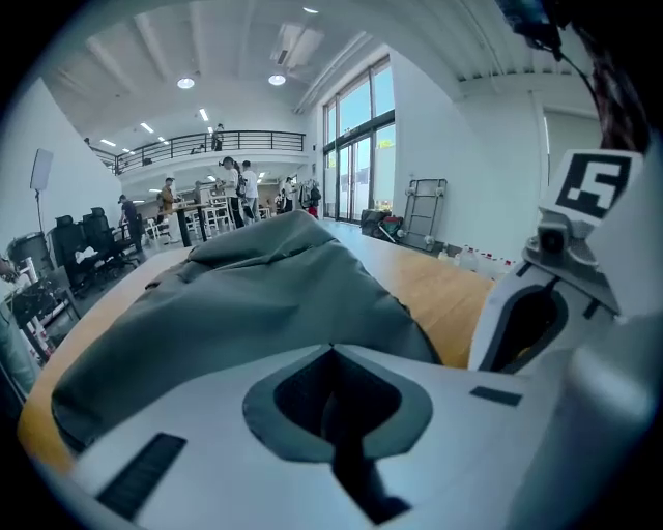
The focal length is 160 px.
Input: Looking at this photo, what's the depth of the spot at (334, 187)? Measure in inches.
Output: 194.5 in.
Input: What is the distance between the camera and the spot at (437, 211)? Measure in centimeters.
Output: 204.1 cm.
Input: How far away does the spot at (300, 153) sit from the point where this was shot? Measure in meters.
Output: 5.301 m.
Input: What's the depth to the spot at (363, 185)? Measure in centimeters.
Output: 391.2 cm.
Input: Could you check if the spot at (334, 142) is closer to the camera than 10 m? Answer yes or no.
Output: Yes.
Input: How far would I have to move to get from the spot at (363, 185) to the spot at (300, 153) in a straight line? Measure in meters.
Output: 3.335 m.
